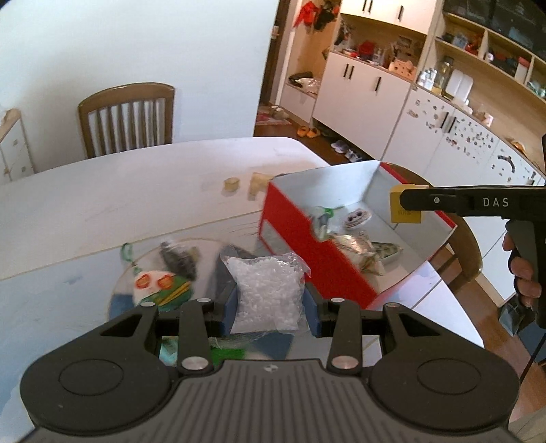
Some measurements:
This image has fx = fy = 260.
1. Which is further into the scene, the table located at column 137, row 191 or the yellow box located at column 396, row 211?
the table
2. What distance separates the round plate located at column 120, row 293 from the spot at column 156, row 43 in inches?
about 43.5 in
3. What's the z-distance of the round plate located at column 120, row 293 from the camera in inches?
about 11.6 in
